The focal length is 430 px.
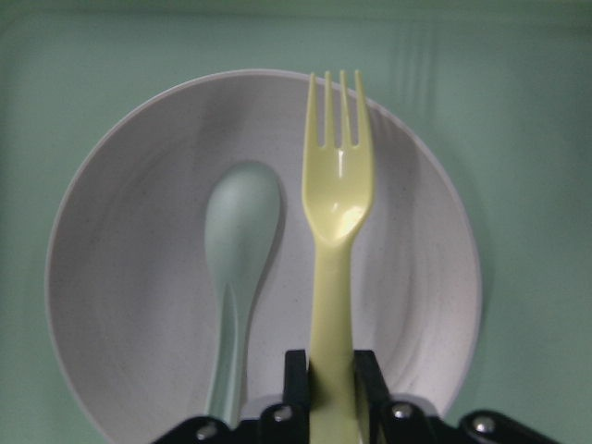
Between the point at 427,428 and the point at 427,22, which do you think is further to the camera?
the point at 427,22

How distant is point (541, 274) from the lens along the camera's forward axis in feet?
0.660

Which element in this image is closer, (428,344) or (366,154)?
(366,154)

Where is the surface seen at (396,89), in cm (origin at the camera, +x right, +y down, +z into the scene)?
(4.8, -6.5, 20.8)

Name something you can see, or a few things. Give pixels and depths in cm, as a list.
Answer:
- fork [337, 203]: 16.3 cm
- plate [129, 278]: 21.4 cm

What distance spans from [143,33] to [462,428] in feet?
0.729

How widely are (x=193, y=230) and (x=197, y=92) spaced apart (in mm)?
67

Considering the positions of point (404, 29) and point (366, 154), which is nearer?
point (366, 154)

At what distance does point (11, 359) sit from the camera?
22.9 centimetres

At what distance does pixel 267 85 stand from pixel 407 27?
0.252 feet

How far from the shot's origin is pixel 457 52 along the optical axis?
205 millimetres

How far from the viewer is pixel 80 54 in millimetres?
224

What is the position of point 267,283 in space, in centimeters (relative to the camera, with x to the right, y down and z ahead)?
(-1.4, 2.9, 20.9)

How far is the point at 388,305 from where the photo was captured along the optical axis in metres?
0.203

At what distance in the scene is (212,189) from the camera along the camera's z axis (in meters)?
0.212

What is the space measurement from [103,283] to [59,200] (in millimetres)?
53

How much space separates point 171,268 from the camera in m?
0.215

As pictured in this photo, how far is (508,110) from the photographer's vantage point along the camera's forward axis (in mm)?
203
